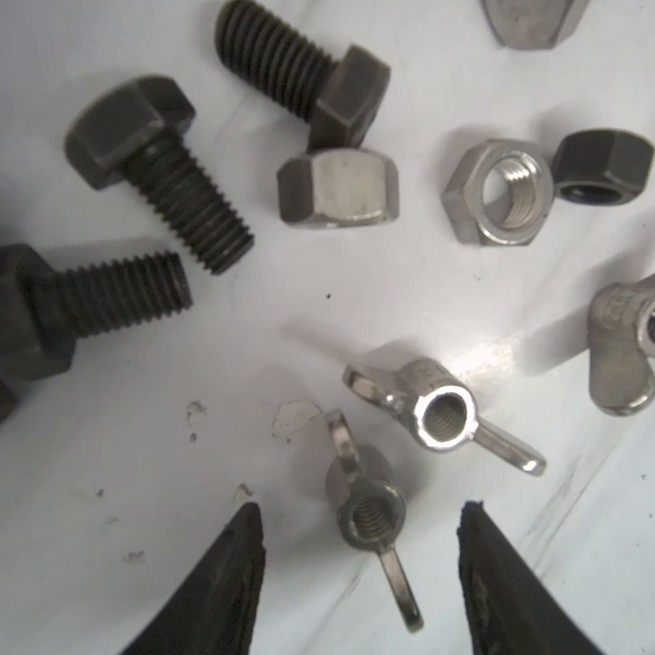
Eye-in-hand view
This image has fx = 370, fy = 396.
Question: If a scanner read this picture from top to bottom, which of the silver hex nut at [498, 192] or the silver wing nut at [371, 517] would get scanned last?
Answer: the silver wing nut

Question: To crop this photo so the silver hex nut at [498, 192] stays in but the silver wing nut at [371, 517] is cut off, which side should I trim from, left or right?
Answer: left

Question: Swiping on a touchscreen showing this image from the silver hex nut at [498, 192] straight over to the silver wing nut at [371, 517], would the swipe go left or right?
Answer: left

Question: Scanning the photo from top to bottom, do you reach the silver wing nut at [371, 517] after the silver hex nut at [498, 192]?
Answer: yes

